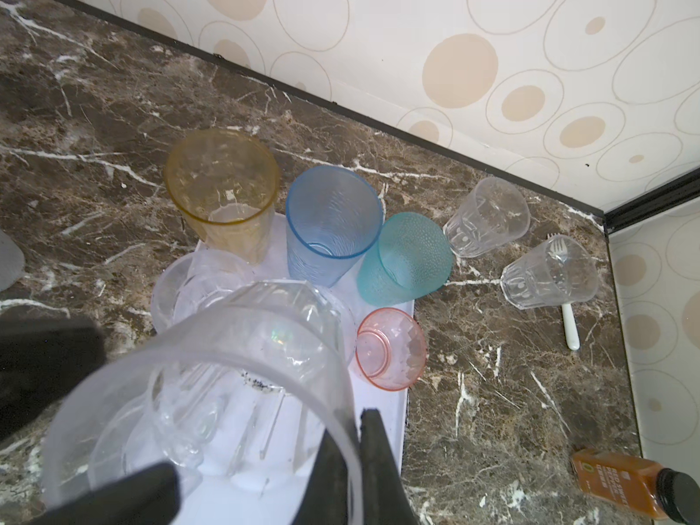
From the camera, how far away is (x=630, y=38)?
0.346m

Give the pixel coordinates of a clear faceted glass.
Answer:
(253, 346)

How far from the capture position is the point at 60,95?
367 mm

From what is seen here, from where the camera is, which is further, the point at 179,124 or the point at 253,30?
the point at 253,30

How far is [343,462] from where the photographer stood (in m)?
0.072

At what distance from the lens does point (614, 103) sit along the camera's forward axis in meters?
0.412

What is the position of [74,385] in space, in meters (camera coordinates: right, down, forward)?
(-0.067, 0.028, 0.073)

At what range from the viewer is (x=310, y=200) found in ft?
0.867

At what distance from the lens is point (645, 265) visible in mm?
528

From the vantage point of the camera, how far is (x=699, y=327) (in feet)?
1.440

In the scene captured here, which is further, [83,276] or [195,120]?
[195,120]

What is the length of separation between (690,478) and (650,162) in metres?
0.434

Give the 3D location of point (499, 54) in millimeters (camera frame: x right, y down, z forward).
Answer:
(203, -264, 392)

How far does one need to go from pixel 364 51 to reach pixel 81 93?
1.229 ft

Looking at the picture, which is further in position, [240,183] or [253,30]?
[253,30]

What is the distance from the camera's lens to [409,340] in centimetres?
30.7

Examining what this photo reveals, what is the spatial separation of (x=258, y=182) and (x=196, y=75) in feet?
0.930

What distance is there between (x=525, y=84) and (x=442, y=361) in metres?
0.387
